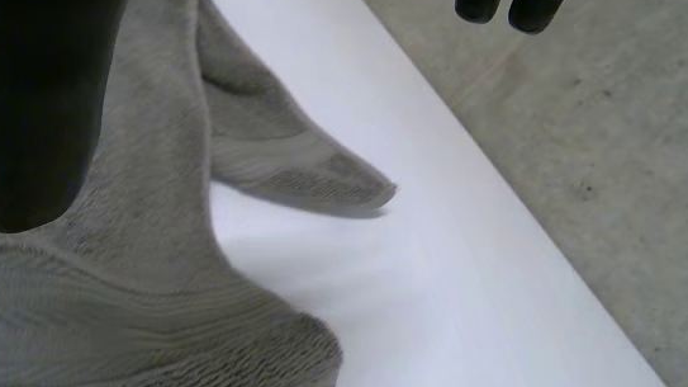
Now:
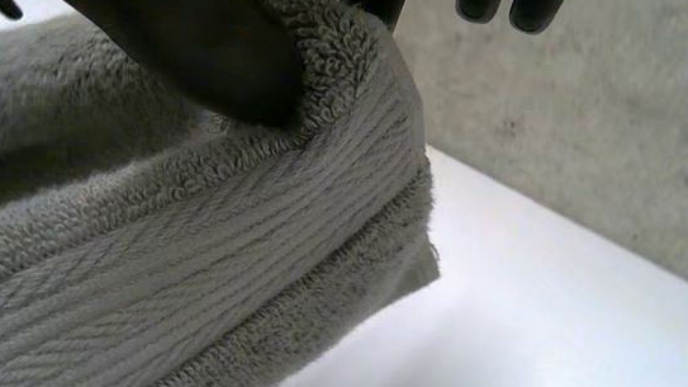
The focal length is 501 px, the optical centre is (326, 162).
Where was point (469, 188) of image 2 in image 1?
[518, 232]
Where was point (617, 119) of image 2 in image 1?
out of view
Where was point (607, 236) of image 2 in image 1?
[630, 335]
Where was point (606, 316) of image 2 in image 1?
out of view
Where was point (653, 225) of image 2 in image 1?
[682, 347]
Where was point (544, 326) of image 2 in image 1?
out of view
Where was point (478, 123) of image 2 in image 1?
[555, 172]
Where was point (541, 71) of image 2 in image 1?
[644, 152]
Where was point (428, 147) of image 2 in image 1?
[495, 172]
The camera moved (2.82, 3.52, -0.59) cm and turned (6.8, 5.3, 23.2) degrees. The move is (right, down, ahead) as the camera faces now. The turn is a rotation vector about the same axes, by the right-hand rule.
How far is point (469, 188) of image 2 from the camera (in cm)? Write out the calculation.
Match in image 1: (518, 232)
Lens distortion: small
With the camera's turn undone = (518, 232) rotated by (-6.8, -5.3, -23.2) degrees = (493, 217)
Parallax in y = 217 - 188 = 29 px
Pixels from centre = 217 - 162 = 55 px
Depth = (focal length * move down - pixels from centre * move ahead) / parallax = (501 * 3.52 - 55 * (-0.59)) / 29 = (1763.52 - (-32.45)) / 29 = 1795.97 / 29 = 61.9 cm
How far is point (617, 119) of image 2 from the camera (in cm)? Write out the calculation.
Match in image 1: out of view, so can't triangulate
Depth by eye ~ 58.1 cm
